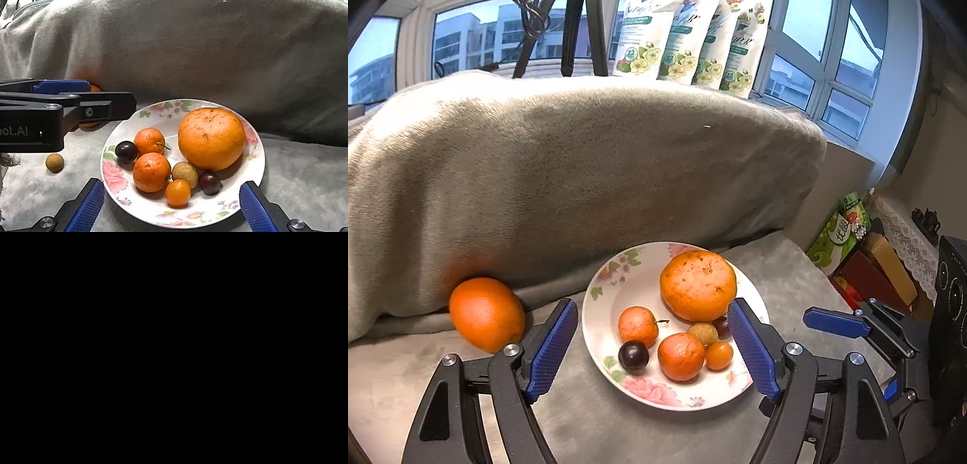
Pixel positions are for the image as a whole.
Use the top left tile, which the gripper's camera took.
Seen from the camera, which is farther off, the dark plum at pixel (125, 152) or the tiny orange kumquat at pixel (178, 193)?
I'd go with the dark plum.
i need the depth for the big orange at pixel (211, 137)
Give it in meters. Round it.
0.18 meters from the camera.
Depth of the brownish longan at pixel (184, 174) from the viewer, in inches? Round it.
Estimated at 8 inches.
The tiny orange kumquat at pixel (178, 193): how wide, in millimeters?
Somewhere near 24 millimeters.
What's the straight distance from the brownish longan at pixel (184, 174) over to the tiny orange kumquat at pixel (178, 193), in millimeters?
Approximately 24 millimeters.
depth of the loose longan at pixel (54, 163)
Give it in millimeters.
It's about 232 millimeters away.
